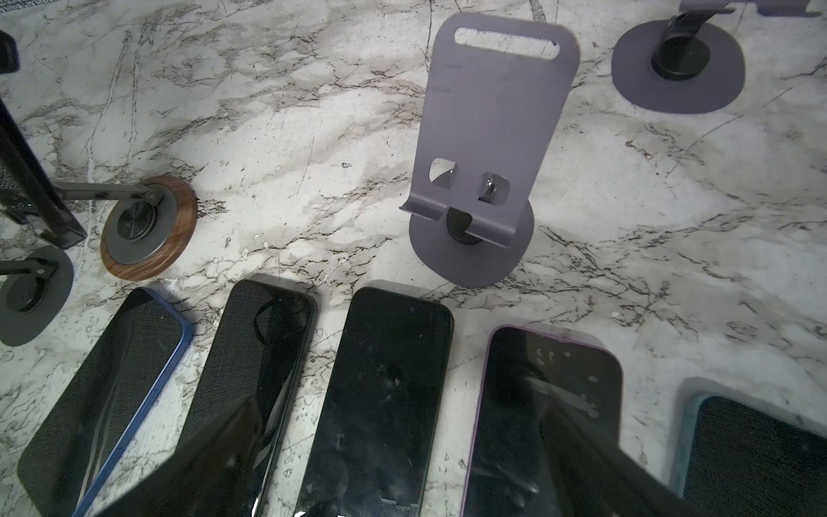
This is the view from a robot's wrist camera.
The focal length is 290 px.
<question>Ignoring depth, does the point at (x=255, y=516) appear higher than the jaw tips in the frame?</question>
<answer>no</answer>
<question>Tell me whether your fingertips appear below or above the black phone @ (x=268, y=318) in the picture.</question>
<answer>below</answer>
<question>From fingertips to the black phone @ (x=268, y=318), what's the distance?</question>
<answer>0.154 m</answer>
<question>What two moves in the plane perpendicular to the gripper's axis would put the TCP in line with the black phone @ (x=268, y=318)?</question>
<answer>0.100 m left, 0.048 m down</answer>
